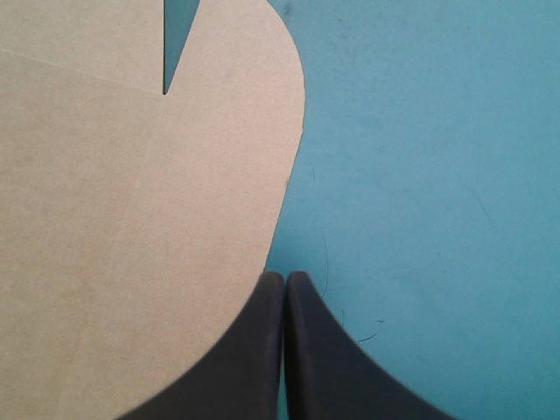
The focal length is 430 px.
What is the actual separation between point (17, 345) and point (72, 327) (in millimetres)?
37

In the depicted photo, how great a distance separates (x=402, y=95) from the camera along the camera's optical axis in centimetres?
30.7

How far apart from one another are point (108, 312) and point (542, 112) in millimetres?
327

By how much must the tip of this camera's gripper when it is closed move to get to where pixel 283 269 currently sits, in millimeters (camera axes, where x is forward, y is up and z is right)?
(169, -22, 2)

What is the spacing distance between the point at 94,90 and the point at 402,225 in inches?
9.27

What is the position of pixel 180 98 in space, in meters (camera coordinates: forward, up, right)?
(0.308, 0.065, -0.070)

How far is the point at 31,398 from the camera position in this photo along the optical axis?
0.280m

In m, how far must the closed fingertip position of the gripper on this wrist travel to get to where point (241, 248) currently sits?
0.173

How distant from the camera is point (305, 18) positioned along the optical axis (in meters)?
0.315

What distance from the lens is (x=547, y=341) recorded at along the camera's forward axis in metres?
0.285

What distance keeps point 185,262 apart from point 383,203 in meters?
0.140

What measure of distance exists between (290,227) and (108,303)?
5.15 inches

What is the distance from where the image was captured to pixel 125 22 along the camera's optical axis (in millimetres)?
316

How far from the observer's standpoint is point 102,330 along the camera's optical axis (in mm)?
286

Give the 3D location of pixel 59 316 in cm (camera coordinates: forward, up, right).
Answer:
(28.7, -8.4, -14.4)

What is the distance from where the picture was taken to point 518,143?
0.991 ft

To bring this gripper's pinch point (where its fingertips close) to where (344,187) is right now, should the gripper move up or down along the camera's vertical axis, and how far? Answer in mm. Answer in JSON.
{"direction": "up", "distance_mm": 33}

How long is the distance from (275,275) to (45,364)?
0.803ft

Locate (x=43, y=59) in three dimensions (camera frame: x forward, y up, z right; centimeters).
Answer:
(31.2, 9.3, -16.9)

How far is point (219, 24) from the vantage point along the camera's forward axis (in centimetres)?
31.5

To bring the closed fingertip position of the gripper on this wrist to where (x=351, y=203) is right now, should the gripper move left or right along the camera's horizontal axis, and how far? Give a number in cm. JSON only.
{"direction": "right", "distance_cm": 4.8}

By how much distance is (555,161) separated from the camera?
30.1cm
